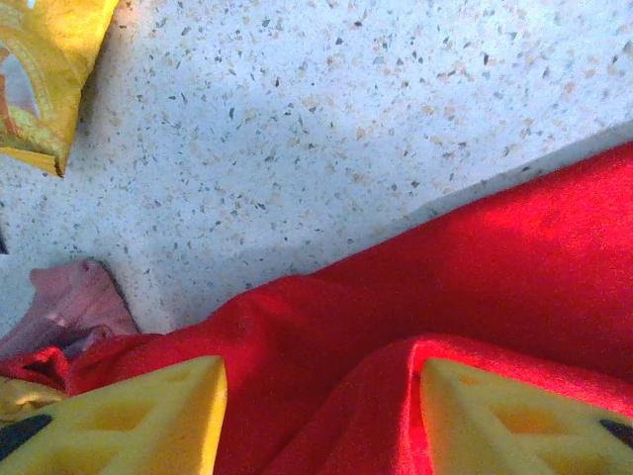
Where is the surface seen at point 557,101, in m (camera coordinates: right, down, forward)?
(0.075, -0.042, 0.118)

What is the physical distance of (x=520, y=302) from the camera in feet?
0.41

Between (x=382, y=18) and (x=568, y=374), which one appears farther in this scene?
(x=382, y=18)

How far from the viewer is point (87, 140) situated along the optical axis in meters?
0.19

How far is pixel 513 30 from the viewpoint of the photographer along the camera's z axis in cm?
11.9

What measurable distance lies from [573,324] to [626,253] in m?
0.03

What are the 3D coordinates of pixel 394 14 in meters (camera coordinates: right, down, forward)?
(0.027, -0.076, 0.130)

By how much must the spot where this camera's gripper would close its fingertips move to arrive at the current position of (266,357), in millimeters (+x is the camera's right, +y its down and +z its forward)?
(-21, 13, 56)

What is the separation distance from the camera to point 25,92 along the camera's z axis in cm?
16.5

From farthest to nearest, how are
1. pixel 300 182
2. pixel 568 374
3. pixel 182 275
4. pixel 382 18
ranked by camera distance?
pixel 182 275
pixel 300 182
pixel 382 18
pixel 568 374

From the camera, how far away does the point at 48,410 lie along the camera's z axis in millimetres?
66

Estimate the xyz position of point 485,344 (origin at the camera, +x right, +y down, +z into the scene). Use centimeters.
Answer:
(5.1, 3.3, 11.6)

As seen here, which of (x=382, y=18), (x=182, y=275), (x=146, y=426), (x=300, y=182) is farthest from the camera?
(x=182, y=275)

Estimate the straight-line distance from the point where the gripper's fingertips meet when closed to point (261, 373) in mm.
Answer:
62

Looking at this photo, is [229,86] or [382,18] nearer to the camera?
[382,18]

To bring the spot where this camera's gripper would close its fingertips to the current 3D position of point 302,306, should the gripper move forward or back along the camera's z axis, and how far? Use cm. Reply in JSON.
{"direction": "forward", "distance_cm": 5.7}

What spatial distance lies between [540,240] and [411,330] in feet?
0.17

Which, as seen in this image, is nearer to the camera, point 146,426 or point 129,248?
point 146,426

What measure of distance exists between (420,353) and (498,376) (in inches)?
1.50

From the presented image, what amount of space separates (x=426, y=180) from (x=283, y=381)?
0.09m

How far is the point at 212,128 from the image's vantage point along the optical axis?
0.16 metres

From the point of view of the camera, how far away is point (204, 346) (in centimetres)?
14.4

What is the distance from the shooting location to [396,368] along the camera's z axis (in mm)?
115

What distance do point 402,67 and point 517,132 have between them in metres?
0.04

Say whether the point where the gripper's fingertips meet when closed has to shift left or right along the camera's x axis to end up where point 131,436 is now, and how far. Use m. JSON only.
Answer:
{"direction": "left", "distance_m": 0.030}

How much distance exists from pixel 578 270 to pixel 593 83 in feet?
0.19

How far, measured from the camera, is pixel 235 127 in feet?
0.52
